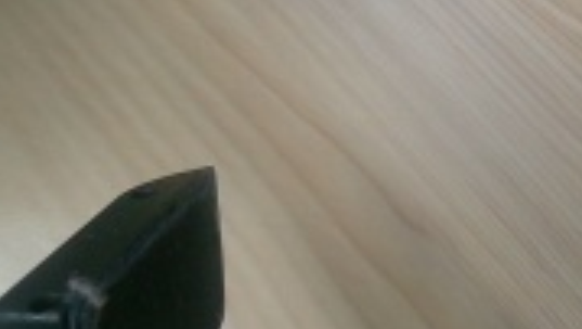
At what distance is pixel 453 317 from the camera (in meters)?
0.19

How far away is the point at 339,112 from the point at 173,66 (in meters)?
0.05

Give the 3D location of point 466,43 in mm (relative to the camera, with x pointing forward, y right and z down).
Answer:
(212, 54, -37)

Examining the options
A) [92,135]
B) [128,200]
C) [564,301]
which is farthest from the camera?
[92,135]

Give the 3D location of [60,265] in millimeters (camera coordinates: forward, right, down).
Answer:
(75, -22, 10)

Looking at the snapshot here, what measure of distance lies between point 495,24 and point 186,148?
100 mm

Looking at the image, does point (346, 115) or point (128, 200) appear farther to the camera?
point (346, 115)

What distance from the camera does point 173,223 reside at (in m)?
0.09

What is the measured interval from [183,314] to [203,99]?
0.13 meters

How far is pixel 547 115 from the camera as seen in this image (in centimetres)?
20.2

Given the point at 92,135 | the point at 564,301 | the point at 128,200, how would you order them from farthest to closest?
the point at 92,135
the point at 564,301
the point at 128,200

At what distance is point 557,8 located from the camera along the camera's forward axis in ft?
0.70

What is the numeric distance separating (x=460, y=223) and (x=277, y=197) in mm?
52

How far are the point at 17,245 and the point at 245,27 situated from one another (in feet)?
0.29

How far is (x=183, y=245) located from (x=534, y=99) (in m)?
0.15

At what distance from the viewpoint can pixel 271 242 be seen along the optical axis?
0.20 meters

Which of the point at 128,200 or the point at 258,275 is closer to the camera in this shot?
the point at 128,200

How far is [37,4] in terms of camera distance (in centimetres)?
23.2

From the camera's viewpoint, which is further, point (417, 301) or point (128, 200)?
point (417, 301)

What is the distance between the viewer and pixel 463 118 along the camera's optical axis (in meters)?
0.20

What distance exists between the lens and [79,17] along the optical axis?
0.751 ft

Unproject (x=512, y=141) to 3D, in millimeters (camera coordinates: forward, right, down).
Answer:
(201, 65, -7)

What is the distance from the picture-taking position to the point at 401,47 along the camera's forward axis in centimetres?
21.4
